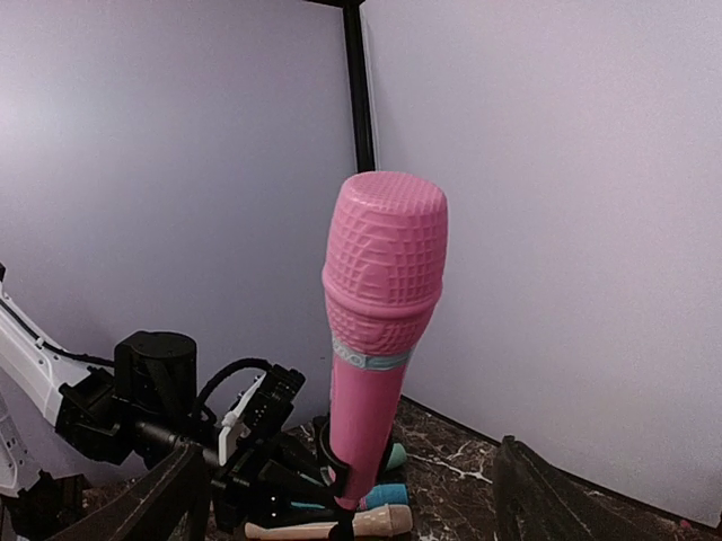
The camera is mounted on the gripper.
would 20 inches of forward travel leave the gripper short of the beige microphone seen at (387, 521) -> No
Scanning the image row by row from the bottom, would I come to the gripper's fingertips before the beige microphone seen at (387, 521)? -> No
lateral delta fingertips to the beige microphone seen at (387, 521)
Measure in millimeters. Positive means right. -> +48
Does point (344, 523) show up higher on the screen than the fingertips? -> No
